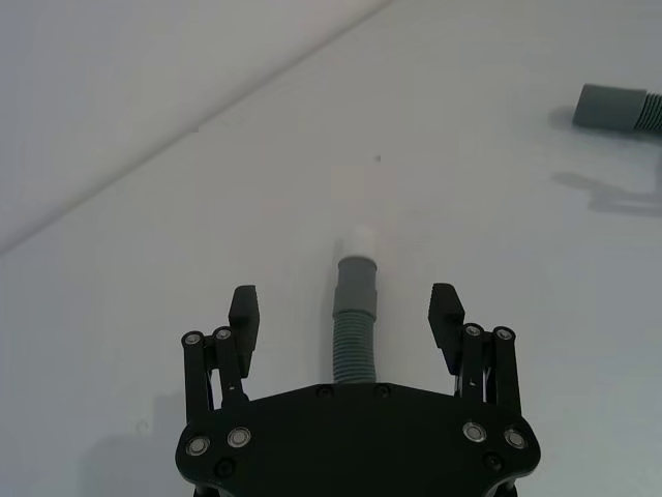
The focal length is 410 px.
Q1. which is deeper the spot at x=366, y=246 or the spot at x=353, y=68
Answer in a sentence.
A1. Seen from the camera, of the spot at x=366, y=246 and the spot at x=353, y=68 the further one is the spot at x=353, y=68.

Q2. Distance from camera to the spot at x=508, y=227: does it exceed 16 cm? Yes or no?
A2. Yes

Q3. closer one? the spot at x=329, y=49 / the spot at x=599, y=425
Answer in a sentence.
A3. Of the spot at x=329, y=49 and the spot at x=599, y=425, the one in front from the camera's view is the spot at x=599, y=425.

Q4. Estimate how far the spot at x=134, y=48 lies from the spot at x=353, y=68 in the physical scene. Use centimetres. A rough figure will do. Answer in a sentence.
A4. The direct distance between the spot at x=353, y=68 and the spot at x=134, y=48 works out to 22 cm.

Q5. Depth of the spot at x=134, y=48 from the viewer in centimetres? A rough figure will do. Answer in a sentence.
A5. Along the camera's viewing axis, the spot at x=134, y=48 is 34 cm out.

